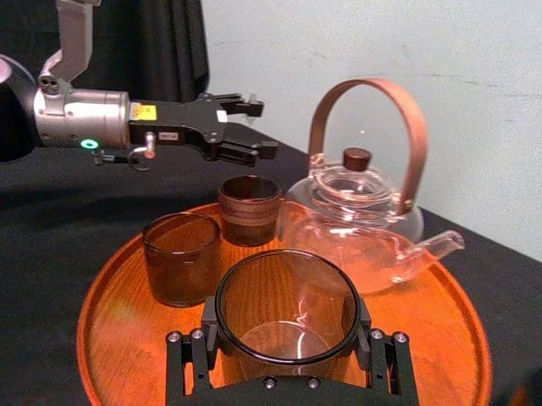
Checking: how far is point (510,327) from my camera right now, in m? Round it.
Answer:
Close to 0.29 metres.
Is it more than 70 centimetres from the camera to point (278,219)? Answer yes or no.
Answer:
No
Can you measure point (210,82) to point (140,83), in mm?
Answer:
Around 195 millimetres, point to point.
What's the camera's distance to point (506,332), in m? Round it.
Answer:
Close to 0.29 metres.
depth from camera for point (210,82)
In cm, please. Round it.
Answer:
Approximately 97 centimetres.
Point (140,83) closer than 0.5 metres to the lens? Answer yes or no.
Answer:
No
